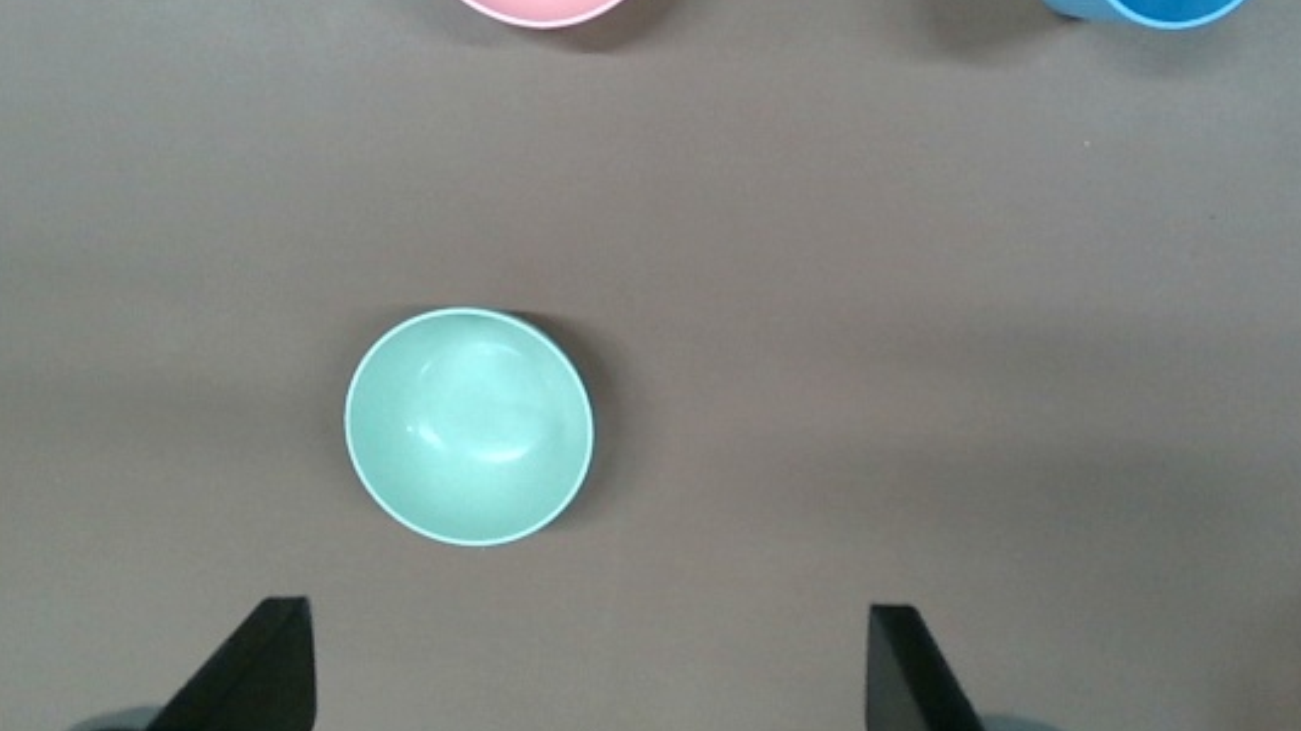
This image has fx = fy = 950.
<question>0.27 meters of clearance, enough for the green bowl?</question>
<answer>Yep</answer>
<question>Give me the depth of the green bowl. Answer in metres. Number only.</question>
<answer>0.558</answer>
